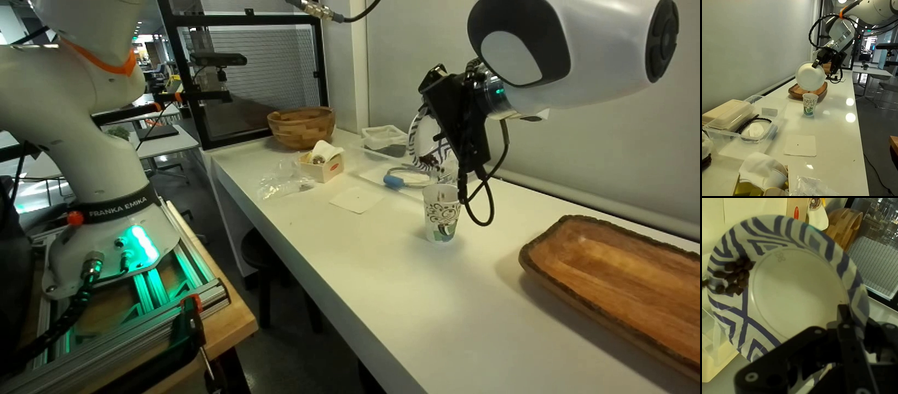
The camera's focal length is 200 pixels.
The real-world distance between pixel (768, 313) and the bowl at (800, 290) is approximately 4.6 cm.
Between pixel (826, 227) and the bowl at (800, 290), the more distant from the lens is pixel (826, 227).
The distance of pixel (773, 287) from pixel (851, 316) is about 8.8 cm.
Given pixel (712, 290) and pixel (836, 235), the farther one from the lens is pixel (836, 235).
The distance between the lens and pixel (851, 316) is 14.0 cm.
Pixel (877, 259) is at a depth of 111.2 cm.
